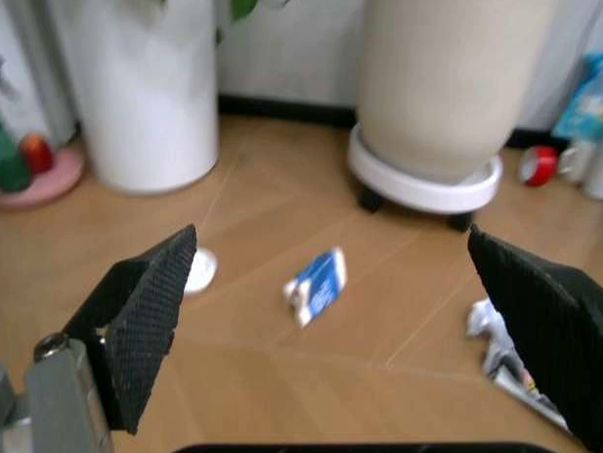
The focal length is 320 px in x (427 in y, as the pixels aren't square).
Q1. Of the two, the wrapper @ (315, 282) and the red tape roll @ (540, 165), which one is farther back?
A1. The red tape roll

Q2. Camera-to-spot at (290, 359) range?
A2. Approximately 20.4 in

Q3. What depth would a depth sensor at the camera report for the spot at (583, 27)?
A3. Approximately 39.5 in

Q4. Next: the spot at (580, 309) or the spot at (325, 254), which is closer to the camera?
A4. The spot at (580, 309)

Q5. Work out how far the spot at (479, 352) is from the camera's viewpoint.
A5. Approximately 21.7 in

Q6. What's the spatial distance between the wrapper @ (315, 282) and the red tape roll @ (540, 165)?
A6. Approximately 31.7 in

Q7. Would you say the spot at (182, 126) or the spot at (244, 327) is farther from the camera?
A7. The spot at (182, 126)

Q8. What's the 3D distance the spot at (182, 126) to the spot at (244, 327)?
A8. Approximately 17.6 in

